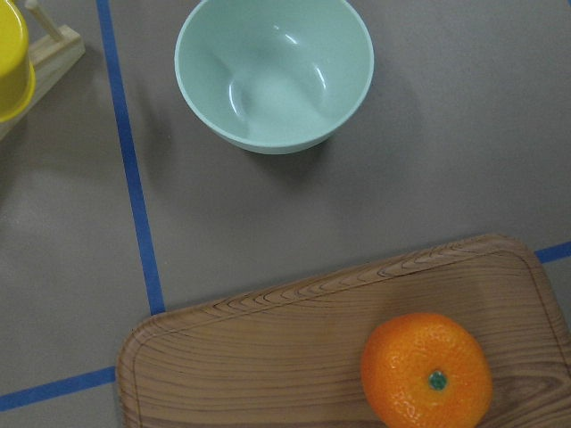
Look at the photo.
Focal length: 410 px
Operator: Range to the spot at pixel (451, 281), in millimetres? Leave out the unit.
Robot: 282
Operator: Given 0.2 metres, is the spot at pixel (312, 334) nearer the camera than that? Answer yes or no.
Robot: no
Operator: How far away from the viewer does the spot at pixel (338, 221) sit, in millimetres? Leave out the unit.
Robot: 307
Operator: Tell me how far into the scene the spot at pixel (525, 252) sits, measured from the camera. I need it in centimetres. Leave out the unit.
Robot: 29.0
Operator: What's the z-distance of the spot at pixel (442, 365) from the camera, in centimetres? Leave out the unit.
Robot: 22.0
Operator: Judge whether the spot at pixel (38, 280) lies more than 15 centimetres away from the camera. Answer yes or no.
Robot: yes
